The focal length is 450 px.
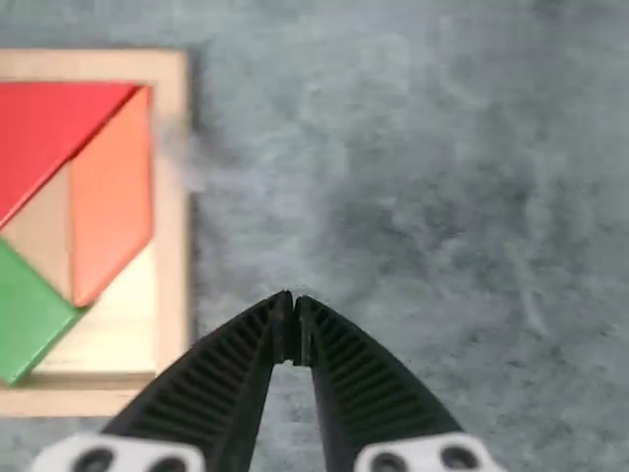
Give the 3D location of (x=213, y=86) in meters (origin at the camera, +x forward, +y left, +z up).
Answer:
(0.158, 0.034, 0.052)

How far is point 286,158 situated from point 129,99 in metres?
0.058

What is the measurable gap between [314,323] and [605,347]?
0.385 ft

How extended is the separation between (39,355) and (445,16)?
0.188m

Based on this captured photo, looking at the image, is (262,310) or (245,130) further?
(245,130)

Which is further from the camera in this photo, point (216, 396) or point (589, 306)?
point (589, 306)

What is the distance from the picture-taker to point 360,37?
156mm

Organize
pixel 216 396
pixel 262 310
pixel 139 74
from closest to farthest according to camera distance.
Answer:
pixel 216 396
pixel 262 310
pixel 139 74

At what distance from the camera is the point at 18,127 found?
156mm

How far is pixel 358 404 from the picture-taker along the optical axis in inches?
3.45

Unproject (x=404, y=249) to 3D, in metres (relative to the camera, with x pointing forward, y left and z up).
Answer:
(0.161, -0.034, -0.006)

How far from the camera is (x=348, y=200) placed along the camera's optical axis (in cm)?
16.0

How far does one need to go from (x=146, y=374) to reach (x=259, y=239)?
66 mm

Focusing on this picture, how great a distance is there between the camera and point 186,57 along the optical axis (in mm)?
158

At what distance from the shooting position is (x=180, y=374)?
94mm

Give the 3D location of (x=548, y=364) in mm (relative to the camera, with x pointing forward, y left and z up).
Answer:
(163, -87, -48)

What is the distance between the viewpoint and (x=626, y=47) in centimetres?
15.5

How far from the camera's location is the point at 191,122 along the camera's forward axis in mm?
160

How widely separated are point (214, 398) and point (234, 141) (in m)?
0.097

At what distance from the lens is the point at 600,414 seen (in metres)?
0.164

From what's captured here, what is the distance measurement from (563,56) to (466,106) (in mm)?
37

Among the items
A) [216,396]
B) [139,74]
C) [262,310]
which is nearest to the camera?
[216,396]
